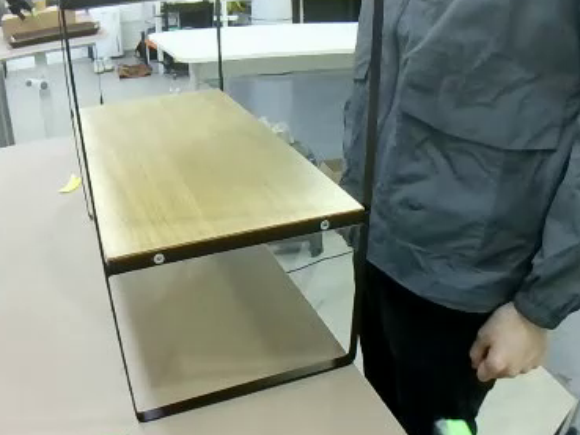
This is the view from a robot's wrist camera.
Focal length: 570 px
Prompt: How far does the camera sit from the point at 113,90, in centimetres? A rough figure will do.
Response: Estimated at 463 centimetres.

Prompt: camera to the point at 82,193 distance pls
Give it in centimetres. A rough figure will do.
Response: Roughly 84 centimetres from the viewpoint.

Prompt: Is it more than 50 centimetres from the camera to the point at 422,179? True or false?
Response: true

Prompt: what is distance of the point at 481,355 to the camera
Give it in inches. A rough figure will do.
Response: I'd estimate 26 inches.

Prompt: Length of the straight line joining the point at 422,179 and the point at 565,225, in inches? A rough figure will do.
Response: Straight line: 7 inches.

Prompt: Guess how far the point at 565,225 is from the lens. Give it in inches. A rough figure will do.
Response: Estimated at 21 inches.

